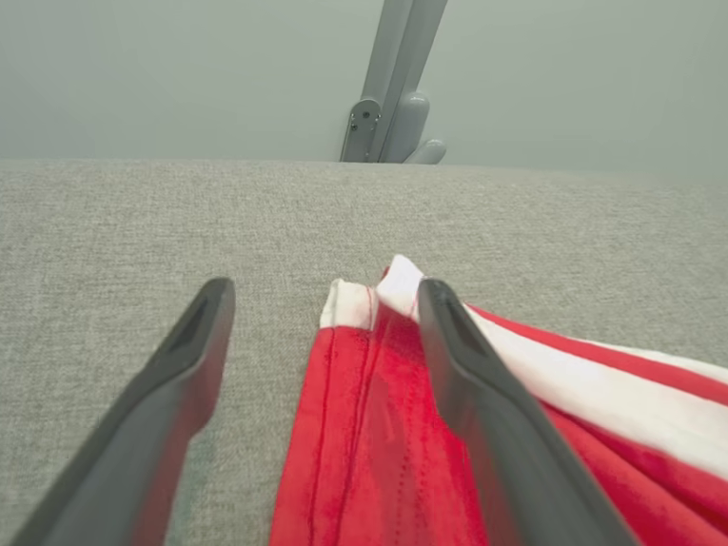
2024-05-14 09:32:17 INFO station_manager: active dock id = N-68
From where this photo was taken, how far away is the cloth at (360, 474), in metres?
Roughly 0.116m.
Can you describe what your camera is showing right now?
Two dark gripper fingers are over a piece of red and white fabric lying on a grey textured surface, with a pale wall and a grey metal-like fixture behind it.
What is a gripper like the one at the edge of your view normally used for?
It is normally used for grasping and holding objects so they can be moved.
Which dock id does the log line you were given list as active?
N-68
